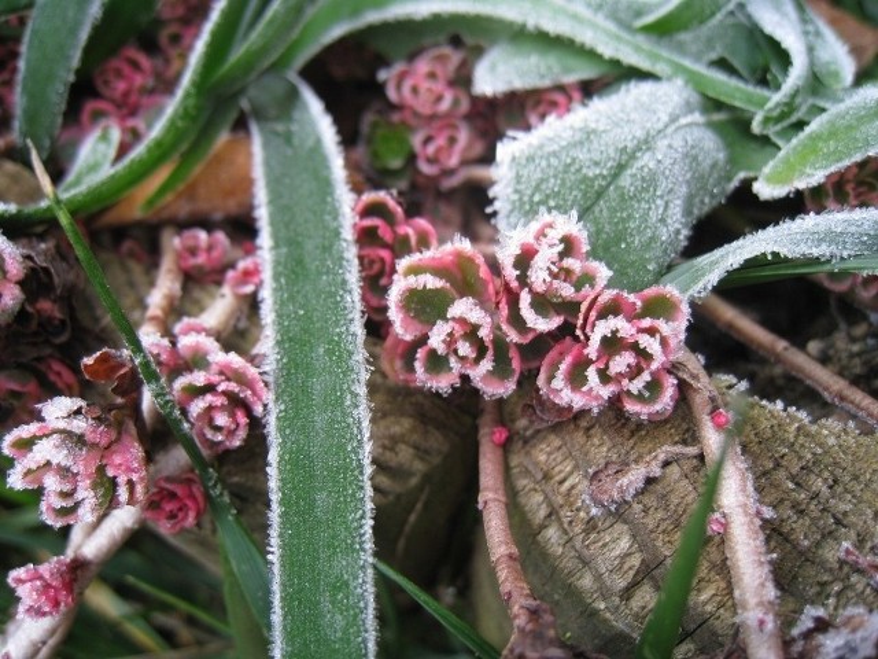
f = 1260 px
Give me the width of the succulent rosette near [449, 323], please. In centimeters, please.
Approximately 2.0 cm.
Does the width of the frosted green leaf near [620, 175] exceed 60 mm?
No.
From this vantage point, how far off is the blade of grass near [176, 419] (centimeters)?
Approximately 16.3 cm.
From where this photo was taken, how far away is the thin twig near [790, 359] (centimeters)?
Approximately 17.7 cm.
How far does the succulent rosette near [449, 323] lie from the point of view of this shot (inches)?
Approximately 6.4 in.
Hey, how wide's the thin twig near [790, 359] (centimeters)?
Approximately 0.3 cm.
